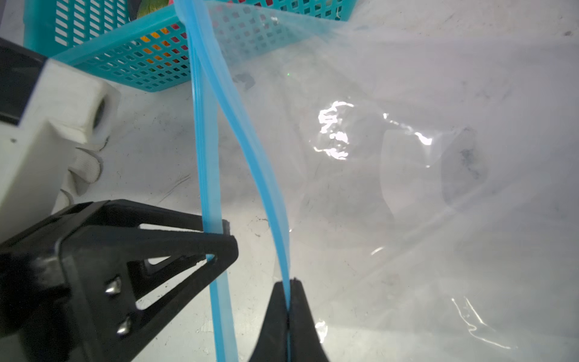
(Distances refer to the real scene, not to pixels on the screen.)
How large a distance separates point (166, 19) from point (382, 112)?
209mm

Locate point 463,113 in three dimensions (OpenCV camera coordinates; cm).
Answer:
(17.2, -5.5, 19.7)

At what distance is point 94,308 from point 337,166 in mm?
197

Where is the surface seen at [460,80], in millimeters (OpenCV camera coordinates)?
(174, -88, 202)

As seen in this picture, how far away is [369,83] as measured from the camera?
0.727 ft

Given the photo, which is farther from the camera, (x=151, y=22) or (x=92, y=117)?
(x=151, y=22)

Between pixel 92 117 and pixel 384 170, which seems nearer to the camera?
pixel 92 117

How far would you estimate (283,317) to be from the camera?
0.235ft

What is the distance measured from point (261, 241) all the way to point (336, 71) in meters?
0.20

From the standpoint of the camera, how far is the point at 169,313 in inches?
4.35

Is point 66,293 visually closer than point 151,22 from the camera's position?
Yes

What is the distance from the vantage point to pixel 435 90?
8.12 inches

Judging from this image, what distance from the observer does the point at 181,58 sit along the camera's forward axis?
0.22m

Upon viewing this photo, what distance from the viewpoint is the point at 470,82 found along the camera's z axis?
0.20 metres

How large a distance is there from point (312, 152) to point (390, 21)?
0.16 m

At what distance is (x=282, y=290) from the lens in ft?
0.28

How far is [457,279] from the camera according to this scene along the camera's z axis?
0.582 feet
